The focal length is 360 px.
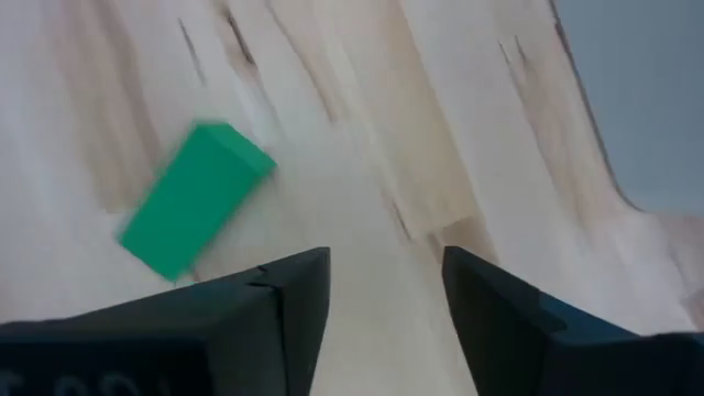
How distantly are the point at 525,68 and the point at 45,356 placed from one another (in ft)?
0.69

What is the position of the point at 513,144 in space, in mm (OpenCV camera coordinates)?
(80, -29, 180)

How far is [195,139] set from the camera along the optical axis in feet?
0.43

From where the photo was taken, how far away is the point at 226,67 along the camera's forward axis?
0.16m

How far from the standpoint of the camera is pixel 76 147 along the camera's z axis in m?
0.14

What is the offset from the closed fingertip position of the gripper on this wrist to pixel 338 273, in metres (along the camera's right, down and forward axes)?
(-0.018, 0.013, 0.048)

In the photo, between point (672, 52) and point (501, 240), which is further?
point (672, 52)

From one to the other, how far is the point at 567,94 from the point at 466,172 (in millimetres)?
74

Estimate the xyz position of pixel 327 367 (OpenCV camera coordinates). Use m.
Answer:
(-0.012, 0.072, 0.153)

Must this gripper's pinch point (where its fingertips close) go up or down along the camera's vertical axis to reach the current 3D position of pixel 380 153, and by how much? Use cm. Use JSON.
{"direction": "up", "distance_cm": 4.1}

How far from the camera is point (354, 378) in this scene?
0.15 meters

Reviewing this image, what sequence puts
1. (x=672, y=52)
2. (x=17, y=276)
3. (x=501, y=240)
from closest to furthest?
1. (x=17, y=276)
2. (x=501, y=240)
3. (x=672, y=52)

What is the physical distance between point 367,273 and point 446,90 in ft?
0.32

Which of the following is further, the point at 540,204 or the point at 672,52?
the point at 672,52

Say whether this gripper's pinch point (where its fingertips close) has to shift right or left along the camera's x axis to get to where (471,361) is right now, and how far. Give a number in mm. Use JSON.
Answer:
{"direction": "right", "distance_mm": 18}

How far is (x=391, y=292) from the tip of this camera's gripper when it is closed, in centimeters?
5.6

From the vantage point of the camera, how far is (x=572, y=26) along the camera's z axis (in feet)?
0.63

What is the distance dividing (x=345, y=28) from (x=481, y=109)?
3.04 inches

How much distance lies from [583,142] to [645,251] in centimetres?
6.7

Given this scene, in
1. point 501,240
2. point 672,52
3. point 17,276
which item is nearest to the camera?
point 17,276

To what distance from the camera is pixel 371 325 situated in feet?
0.52

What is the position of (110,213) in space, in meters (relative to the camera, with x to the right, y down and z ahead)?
(-0.099, 0.005, 0.142)

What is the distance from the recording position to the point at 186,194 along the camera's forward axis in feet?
0.44

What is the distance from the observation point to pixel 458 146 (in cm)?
17.4

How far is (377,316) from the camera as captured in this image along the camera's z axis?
0.522ft

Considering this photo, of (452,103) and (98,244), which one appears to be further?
(452,103)

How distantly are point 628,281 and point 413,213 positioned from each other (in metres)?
0.12
